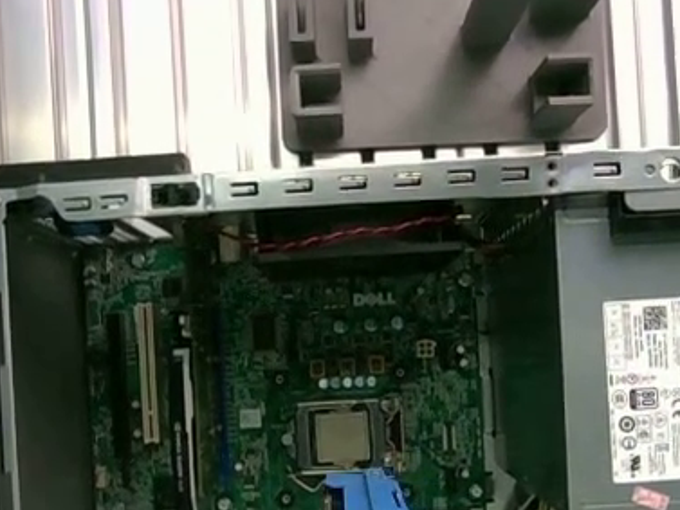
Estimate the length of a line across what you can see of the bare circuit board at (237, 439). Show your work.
True span ≈ 24.3 cm
Edge pixels: (93, 444), (483, 433)
Span in the image = √((483 - 93)² + (444 - 433)²) = 390 px
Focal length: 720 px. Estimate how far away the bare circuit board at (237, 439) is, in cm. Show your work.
Distance = focal length × true span / span in the image = 720 × 24.3 / 390 = 44.9 cm
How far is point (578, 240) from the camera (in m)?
0.302
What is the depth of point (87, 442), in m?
0.439
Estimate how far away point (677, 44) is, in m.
0.459
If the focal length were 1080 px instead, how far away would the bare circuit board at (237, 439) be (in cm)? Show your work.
Distance = focal length × true span / span in the image = 1080 × 24.3 / 390 = 67.3 cm
